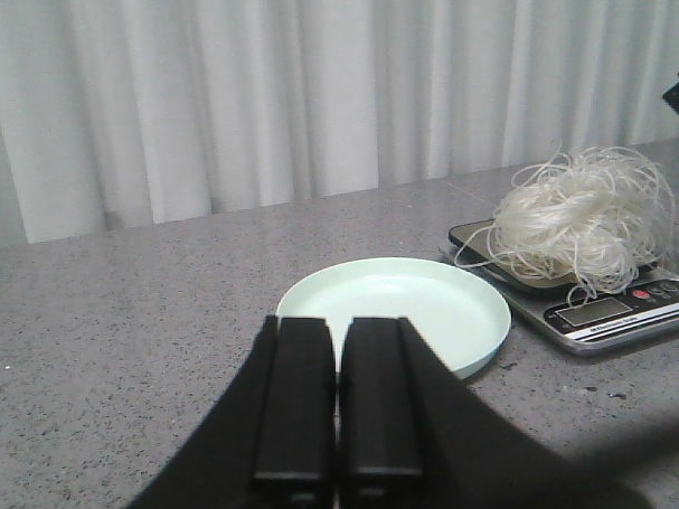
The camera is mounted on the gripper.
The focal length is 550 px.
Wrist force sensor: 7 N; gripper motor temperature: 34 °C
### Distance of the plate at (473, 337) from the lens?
I'd say 16.8 inches.

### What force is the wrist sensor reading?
The wrist force sensor reads 7 N.

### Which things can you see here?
There is a plate, a bundle of thin noodle-like strands, a scale, a speckled surface, a white pleated backdrop and a black gripper.

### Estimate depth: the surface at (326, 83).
The camera is 29.3 inches from the surface at (326, 83).

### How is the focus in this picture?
Mostly sharp, with a blurry gripper

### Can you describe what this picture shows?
A dark gripper reaches over a speckled grey surface towards a pale round plate, with a tangle of thin whitish strands on a scale beside it and a pleated white backdrop behind.

